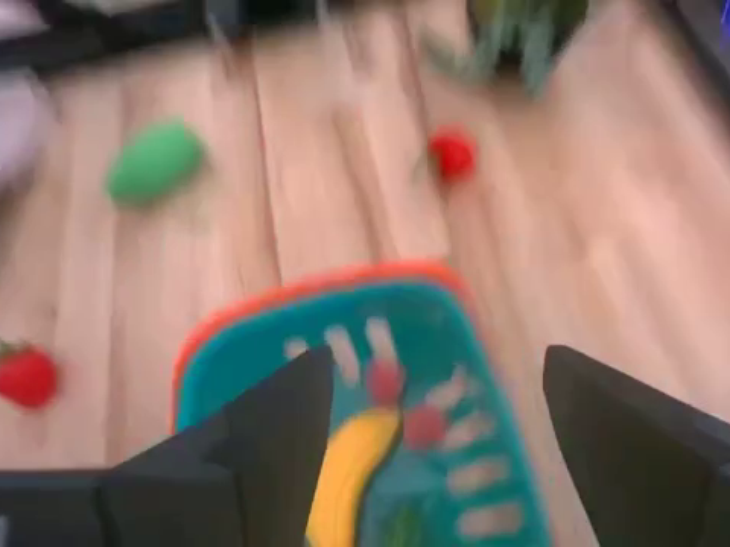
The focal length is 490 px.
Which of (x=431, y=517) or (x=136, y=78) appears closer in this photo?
(x=431, y=517)

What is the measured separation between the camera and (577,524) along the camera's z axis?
0.286 meters

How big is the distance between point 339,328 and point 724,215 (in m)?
0.302

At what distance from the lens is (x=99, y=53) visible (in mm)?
531

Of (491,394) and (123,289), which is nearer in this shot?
(491,394)

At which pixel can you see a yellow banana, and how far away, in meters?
(352, 465), 0.308 meters

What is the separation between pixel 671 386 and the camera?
309 millimetres

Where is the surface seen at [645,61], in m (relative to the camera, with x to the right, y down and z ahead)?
(0.255, -0.193, 0.427)

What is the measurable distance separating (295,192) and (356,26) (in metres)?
0.206

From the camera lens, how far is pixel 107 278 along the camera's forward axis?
0.419 metres

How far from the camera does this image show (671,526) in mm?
62

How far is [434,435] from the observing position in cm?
32.0

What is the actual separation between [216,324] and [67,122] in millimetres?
358

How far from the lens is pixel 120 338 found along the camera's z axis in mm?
393

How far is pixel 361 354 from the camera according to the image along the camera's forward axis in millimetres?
343

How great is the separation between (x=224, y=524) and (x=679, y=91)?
0.493 metres

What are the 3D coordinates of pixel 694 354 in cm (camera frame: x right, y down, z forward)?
(22.3, 5.5, 31.5)

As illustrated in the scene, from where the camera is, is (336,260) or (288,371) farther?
(336,260)
